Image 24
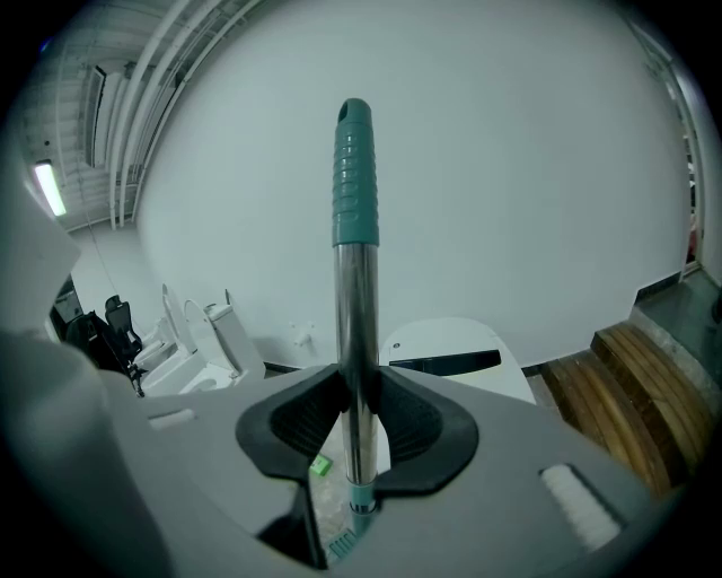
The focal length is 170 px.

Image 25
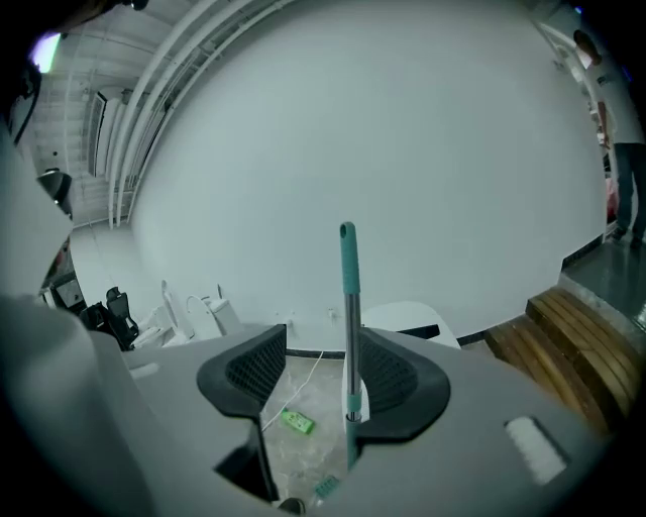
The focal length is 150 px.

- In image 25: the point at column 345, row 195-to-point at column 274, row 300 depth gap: 29.9 centimeters
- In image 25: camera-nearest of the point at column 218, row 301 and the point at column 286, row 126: the point at column 286, row 126
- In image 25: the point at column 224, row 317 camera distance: 72.4 centimeters
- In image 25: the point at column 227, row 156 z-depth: 74.3 centimeters
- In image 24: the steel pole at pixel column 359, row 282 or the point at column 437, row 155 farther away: the point at column 437, row 155
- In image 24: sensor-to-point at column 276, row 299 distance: 84.2 centimeters
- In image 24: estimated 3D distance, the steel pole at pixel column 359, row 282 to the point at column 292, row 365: 117.1 centimeters
